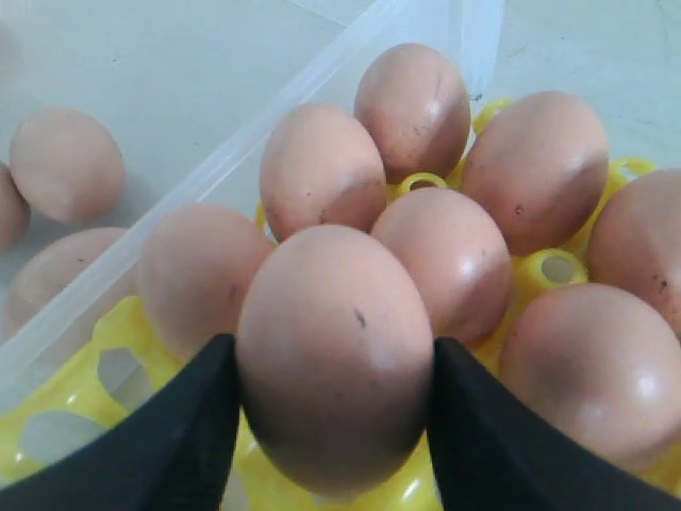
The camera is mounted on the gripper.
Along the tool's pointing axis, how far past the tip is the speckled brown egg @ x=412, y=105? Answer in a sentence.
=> Looking down the gripper's axis, the fingertips are behind the speckled brown egg @ x=412, y=105 by 0.077 m.
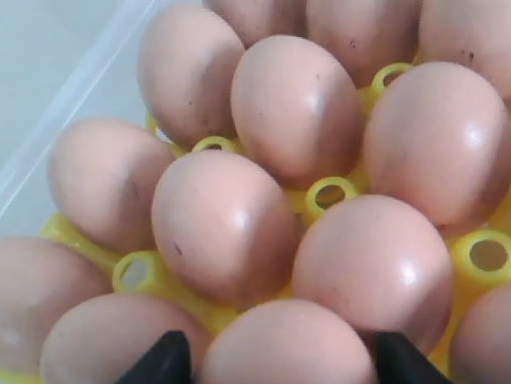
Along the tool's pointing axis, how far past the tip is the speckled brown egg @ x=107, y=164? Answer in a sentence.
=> Looking down the gripper's axis, the fingertips are behind the speckled brown egg @ x=107, y=164 by 0.062 m.
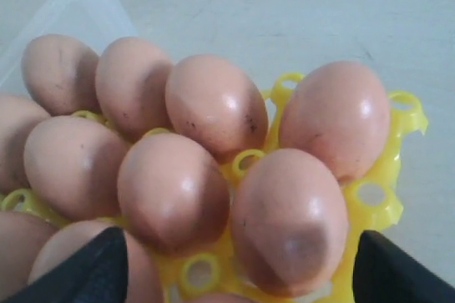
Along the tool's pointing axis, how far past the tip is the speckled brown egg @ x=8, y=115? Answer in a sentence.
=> Looking down the gripper's axis, the fingertips are behind the speckled brown egg @ x=8, y=115 by 0.088 m.
